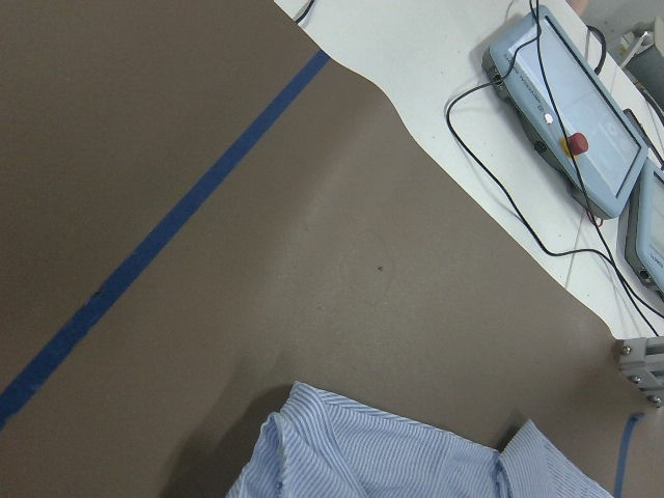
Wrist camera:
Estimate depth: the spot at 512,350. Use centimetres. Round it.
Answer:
37cm
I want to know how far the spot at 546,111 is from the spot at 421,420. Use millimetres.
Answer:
503mm
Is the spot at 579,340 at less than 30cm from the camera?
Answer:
No
